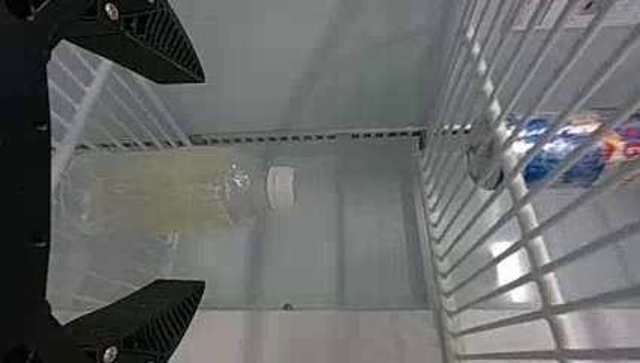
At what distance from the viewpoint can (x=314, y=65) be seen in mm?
297

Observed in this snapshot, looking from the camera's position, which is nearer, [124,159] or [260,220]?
[124,159]

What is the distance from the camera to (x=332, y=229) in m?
0.373

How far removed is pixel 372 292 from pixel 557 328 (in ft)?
0.696

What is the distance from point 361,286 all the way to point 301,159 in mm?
168

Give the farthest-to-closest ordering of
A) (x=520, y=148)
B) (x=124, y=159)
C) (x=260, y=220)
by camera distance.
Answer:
(x=260, y=220) > (x=124, y=159) > (x=520, y=148)

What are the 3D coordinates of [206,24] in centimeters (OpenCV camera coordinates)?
(-9.6, -12.5, 26.2)

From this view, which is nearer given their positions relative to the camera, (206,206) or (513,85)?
(206,206)

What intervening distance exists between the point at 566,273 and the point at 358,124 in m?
0.267

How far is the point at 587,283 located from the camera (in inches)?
13.02

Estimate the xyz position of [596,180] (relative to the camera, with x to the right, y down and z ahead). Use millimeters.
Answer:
(170, 0, 203)

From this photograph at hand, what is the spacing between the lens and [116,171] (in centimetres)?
21.4

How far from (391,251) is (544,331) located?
0.152m

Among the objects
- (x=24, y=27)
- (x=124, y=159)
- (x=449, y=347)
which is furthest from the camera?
(x=449, y=347)

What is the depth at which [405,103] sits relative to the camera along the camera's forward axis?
0.338 meters

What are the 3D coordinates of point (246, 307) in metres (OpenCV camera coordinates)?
(-0.081, 0.132, 0.338)

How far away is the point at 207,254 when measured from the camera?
0.366 m

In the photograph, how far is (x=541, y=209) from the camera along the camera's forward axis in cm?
36.9

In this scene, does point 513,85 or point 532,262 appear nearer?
point 532,262

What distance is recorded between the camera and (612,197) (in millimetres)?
371

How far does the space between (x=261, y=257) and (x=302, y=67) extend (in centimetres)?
20.5

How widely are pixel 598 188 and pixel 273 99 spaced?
0.918 feet

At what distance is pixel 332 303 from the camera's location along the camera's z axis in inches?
13.31
